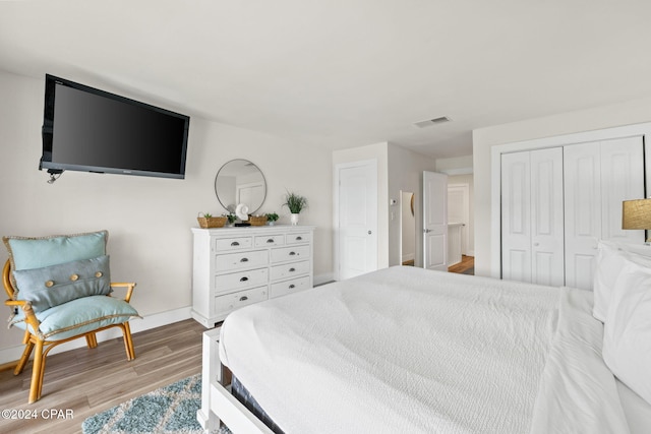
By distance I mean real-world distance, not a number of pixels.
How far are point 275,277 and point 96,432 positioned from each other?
2152mm

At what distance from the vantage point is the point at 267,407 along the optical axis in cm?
112

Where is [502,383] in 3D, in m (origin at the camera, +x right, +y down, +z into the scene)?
(0.57, 0.53, 0.91)

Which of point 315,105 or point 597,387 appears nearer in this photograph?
point 597,387

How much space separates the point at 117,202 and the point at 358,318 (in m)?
2.67

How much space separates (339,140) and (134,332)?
3483mm

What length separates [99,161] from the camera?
7.76 feet

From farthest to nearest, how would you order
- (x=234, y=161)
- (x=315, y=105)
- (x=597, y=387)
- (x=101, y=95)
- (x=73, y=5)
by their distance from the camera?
(x=234, y=161) → (x=315, y=105) → (x=101, y=95) → (x=73, y=5) → (x=597, y=387)

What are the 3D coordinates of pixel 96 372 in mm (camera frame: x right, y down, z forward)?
(-1762, 1196, 2182)

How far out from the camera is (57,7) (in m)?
1.56

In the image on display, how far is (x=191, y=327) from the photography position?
9.95ft

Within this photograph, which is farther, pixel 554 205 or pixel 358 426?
pixel 554 205

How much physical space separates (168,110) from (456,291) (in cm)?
312

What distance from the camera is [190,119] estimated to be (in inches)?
129

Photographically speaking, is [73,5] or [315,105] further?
[315,105]

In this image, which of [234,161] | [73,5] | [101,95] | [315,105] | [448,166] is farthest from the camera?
[448,166]

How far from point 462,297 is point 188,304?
115 inches

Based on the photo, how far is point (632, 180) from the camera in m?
2.80

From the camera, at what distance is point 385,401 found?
0.84 m

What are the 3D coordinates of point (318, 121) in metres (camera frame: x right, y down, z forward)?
(-0.08, -1.15, 3.43)

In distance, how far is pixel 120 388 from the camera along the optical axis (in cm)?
198

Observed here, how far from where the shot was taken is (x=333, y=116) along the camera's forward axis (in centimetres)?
324

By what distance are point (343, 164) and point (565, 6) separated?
349 cm
